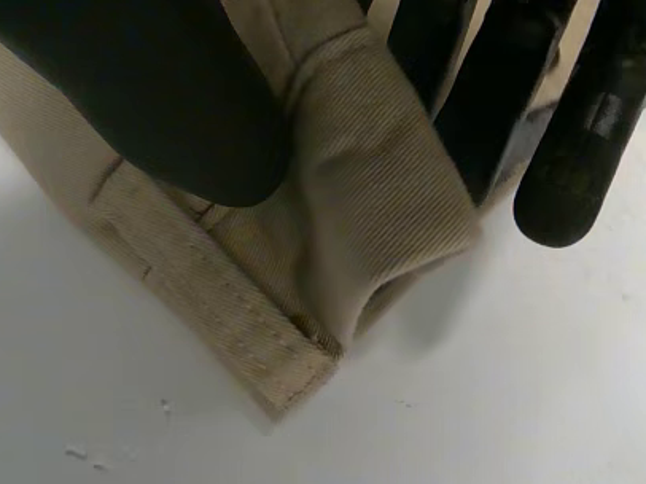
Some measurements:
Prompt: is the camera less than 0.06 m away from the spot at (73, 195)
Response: no

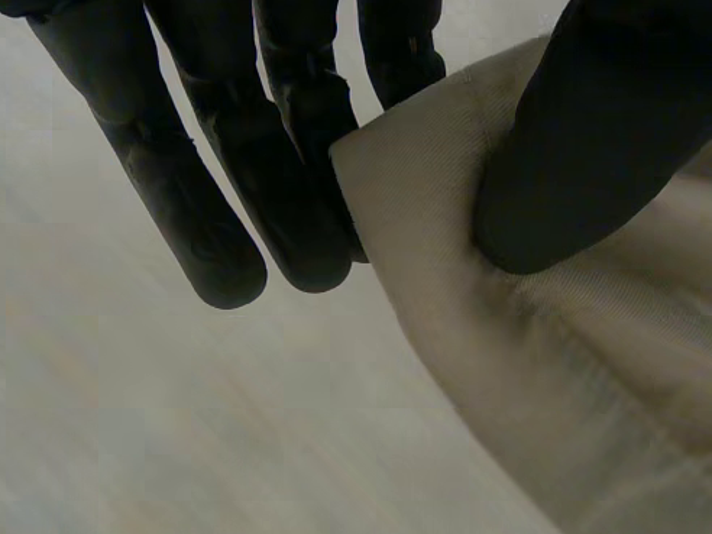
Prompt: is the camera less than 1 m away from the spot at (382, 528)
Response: yes

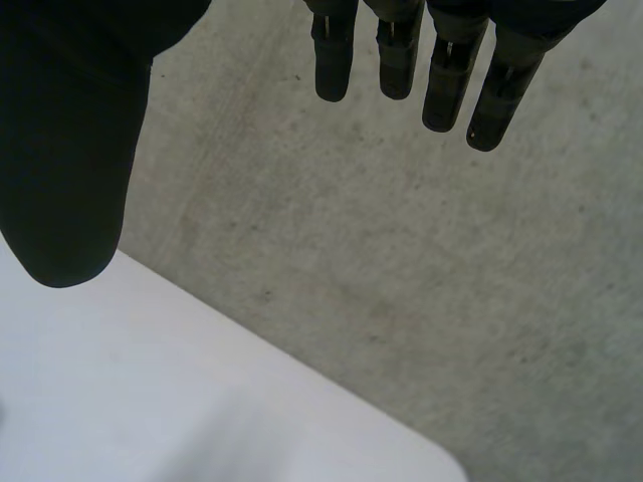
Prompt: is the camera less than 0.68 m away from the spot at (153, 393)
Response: yes

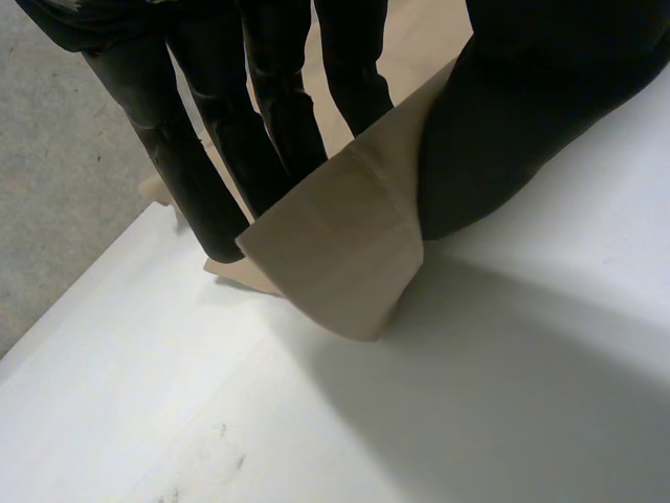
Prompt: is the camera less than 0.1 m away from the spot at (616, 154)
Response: no

